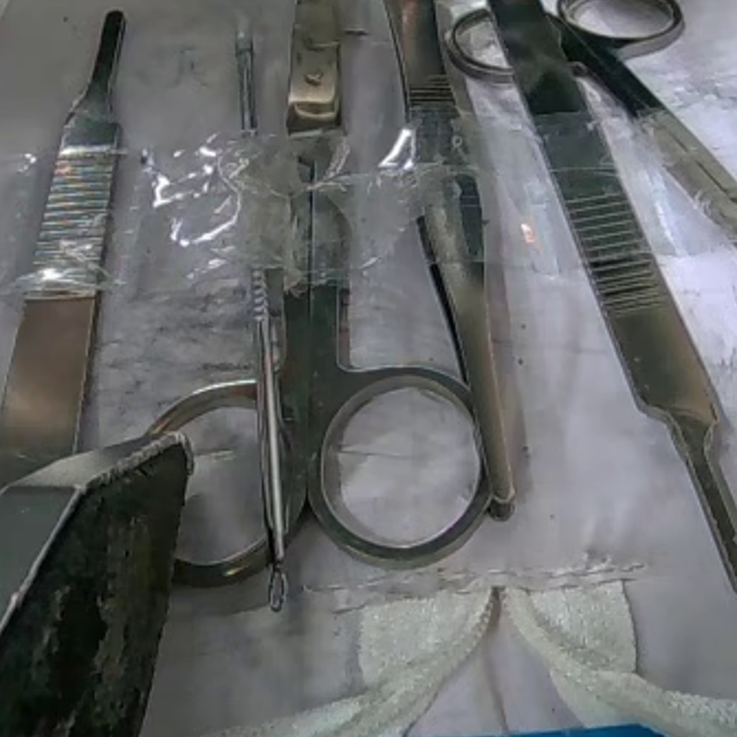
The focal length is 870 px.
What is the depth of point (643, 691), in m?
0.082
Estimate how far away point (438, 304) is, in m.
0.116
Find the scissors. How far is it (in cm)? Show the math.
Pixel: (322, 388)
Edges: (165, 411), (434, 367)
Apparent size = √((434 - 165)² + (411 - 367)²) = 273 px
Physical size ≈ 3.4 cm
Distance = focal length × physical size / apparent size = 870 × 3.4 / 273 = 10.8 cm
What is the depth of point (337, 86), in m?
0.145
